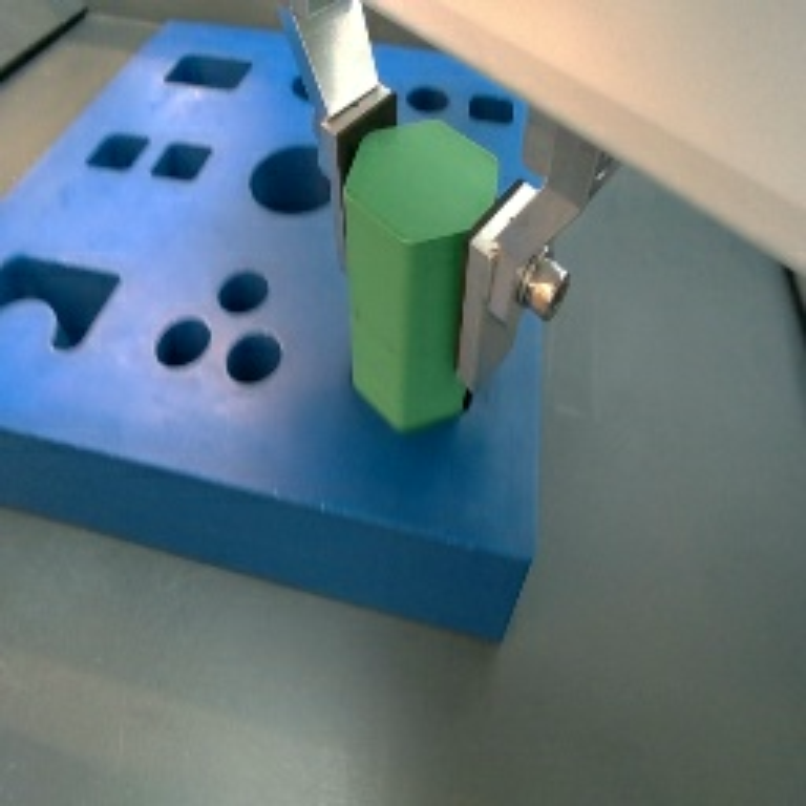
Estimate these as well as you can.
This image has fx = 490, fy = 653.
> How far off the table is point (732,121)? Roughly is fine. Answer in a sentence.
It's 6 in up.
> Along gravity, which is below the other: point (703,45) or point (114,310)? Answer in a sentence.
Point (114,310) is lower.
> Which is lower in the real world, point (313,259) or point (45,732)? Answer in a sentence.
It's point (45,732).
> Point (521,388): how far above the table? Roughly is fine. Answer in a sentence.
Its height is 2 in.
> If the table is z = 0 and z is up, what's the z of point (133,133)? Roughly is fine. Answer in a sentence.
It's 2 in up.
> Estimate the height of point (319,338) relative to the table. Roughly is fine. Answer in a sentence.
Its height is 2 in.
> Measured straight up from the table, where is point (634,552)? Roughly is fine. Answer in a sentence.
It's 0 in up.
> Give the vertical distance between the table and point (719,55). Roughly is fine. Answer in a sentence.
Its height is 6 in.
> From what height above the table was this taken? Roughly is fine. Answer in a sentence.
The camera is at 7 in.
